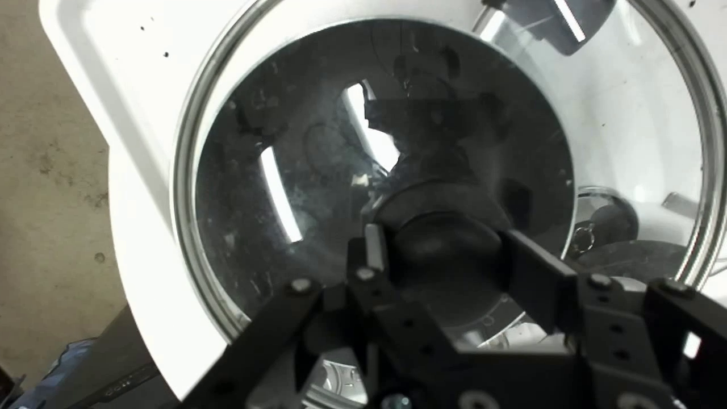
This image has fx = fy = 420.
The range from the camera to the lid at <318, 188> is 20.2 cm.
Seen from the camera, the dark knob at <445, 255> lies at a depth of 14.5 cm.
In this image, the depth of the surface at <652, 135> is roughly 36.0 cm.
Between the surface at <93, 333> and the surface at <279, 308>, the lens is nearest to the surface at <279, 308>.
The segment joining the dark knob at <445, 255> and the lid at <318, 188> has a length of 8.1 cm.
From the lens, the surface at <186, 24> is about 34.7 cm away.
